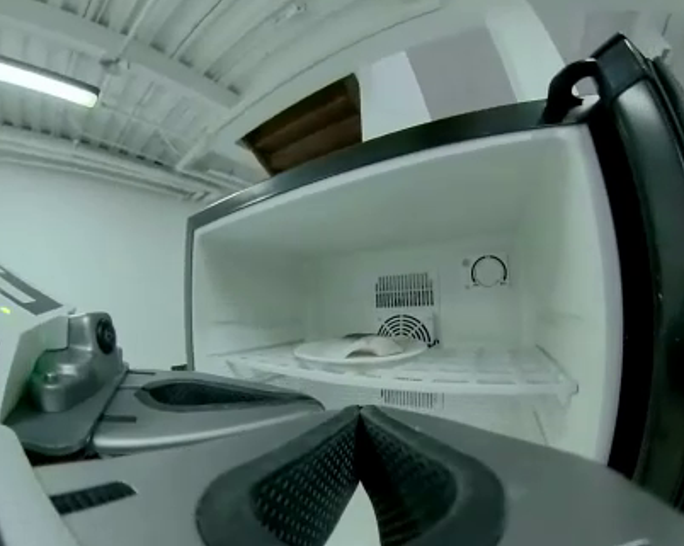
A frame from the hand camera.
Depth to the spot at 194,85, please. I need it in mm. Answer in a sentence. Relative to the camera, the spot at 194,85 sits at a depth of 2189 mm.
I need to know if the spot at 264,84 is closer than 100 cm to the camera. No.
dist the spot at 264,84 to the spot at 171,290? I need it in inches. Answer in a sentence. The spot at 264,84 and the spot at 171,290 sit about 136.9 in from each other.
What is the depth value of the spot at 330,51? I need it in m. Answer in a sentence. The depth of the spot at 330,51 is 1.875 m.
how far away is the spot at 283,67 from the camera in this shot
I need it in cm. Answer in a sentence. Relative to the camera, the spot at 283,67 sits at a depth of 218.1 cm.
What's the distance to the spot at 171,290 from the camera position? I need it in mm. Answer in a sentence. The estimated depth of the spot at 171,290 from the camera is 3962 mm.
